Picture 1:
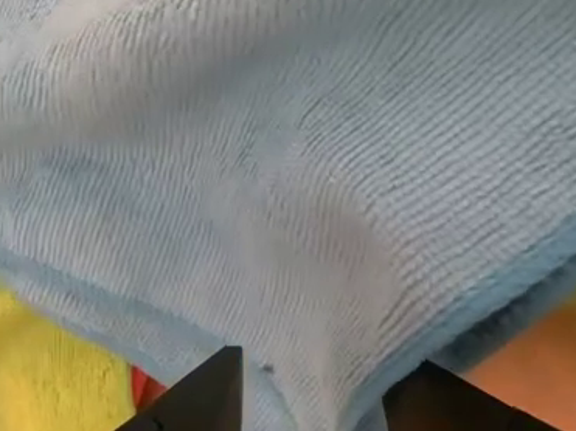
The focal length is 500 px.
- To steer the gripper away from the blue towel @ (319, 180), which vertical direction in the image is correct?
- Down
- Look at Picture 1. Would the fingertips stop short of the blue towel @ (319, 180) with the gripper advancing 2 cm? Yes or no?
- No
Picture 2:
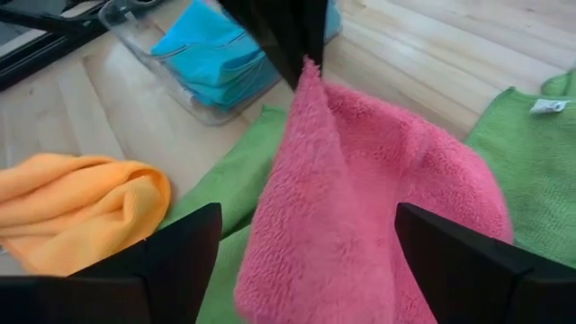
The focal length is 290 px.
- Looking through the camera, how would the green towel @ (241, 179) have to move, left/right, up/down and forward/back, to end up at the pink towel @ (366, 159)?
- 9.5 cm to the right; 1.7 cm up; 5.3 cm back
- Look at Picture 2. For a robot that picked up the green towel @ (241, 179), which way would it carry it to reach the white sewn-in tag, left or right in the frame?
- Right
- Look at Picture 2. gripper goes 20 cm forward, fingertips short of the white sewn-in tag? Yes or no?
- No
